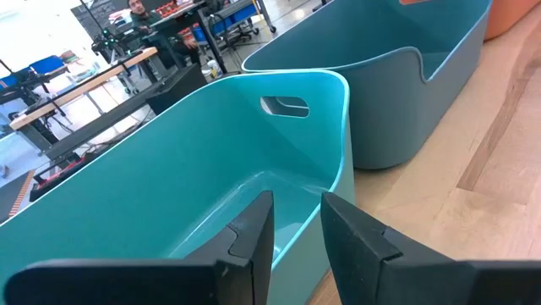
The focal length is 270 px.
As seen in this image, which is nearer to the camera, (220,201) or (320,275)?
(320,275)

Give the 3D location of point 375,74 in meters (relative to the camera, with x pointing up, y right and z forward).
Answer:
(0.055, 0.071, 0.187)

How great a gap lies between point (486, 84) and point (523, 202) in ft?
0.552

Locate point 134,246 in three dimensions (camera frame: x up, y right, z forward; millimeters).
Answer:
(-88, -132, 260)

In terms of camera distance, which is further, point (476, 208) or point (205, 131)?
point (205, 131)

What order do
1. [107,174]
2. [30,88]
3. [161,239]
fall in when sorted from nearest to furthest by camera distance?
1. [107,174]
2. [161,239]
3. [30,88]

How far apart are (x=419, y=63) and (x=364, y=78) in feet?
0.144

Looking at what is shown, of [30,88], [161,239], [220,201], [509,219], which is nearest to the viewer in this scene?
[509,219]

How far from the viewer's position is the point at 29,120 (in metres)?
1.817

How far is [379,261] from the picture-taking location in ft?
0.197

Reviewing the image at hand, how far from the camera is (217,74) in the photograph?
3544mm

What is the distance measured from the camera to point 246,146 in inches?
12.15

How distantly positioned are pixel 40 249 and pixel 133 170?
89 millimetres

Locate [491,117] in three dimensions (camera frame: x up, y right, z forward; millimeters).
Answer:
(36, 210, 260)

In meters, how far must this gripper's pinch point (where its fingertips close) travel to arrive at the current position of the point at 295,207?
0.163

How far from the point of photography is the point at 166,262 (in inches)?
1.39

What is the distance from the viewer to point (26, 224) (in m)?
0.207

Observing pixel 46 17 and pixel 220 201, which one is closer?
pixel 220 201

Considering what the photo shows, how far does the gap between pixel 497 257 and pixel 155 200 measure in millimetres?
276

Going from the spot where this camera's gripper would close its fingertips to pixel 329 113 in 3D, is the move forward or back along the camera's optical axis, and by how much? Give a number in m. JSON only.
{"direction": "forward", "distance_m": 0.100}

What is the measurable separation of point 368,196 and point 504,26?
34.1cm

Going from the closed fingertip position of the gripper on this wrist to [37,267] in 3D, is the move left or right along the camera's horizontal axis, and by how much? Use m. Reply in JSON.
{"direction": "left", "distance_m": 0.040}

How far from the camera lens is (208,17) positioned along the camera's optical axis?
141.95 inches

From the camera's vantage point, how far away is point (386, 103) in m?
0.206

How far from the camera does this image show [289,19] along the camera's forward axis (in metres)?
4.590

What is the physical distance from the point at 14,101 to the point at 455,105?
9.709 feet

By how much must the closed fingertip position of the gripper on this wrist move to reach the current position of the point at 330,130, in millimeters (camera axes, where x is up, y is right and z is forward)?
(38, 36, 111)
